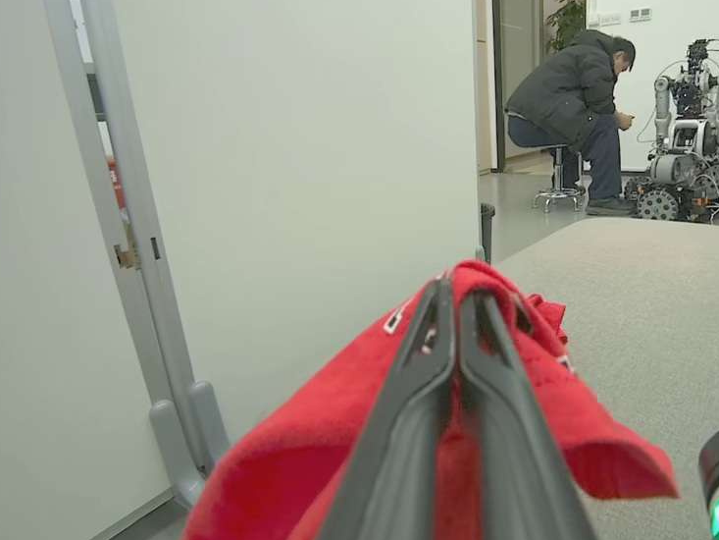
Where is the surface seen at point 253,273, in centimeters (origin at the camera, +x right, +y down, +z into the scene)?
(-19.3, 0.6, 94.7)

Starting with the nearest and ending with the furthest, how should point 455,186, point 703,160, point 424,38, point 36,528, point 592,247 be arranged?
point 36,528 < point 592,247 < point 424,38 < point 455,186 < point 703,160

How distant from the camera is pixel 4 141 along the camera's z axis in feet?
2.166

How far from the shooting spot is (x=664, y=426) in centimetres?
41.8

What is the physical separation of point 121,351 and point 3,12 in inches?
18.61

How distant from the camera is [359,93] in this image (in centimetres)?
107.5

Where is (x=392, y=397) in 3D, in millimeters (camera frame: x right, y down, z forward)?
(5, 20, 76)

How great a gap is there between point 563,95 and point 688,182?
84.2cm

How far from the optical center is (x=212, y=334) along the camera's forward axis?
902mm

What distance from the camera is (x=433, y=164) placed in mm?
1300

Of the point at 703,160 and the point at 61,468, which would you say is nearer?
the point at 61,468

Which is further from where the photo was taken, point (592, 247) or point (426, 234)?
point (426, 234)

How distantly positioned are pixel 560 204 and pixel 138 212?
9.101 ft

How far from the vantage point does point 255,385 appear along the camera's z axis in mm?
980

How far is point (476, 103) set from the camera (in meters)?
1.410

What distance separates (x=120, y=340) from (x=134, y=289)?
0.263 feet

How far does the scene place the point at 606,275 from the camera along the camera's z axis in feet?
2.568
